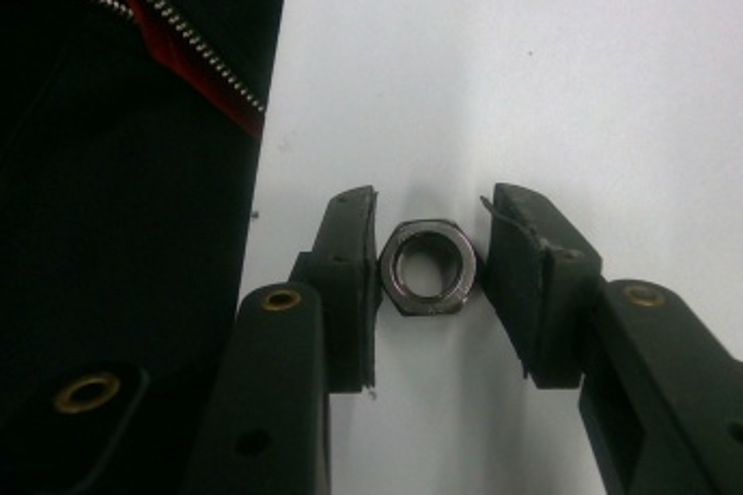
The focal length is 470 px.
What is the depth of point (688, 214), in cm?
10.4
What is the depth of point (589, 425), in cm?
7.3
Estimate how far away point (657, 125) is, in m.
0.11
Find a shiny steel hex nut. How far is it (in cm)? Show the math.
Pixel: (433, 237)
Edge pixels: (380, 267), (477, 267)
Size in the image = 477 - 380 = 97 px
True size ≈ 1.8 cm
Depth = focal length * true size / size in the image = 470 * 1.8 / 97 = 8.7 cm
